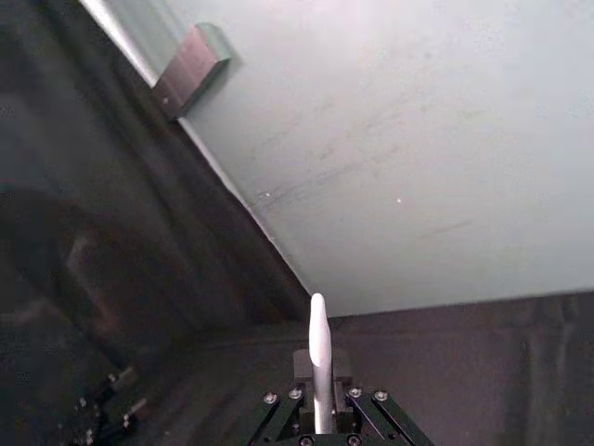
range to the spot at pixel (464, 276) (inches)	29.9
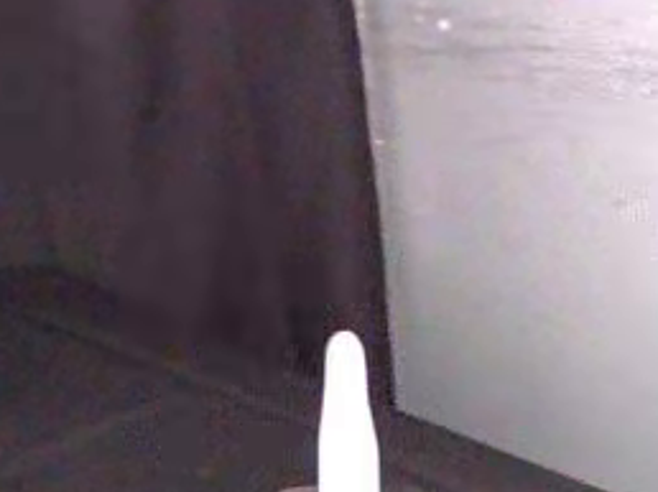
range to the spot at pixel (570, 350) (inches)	34.6
